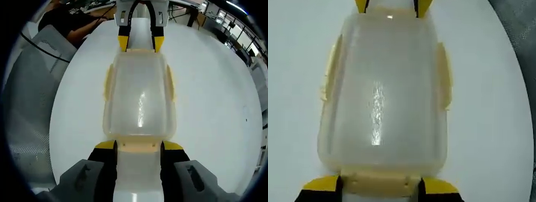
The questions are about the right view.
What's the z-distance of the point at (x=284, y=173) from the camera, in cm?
About 10.7cm.
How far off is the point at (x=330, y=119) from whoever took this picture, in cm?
About 12.7cm.
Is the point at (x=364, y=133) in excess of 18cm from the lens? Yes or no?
No.
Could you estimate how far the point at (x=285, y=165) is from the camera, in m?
About 0.109m.
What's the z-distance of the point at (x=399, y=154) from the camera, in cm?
About 12.6cm.
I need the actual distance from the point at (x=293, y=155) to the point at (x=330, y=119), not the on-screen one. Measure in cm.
About 5.2cm.
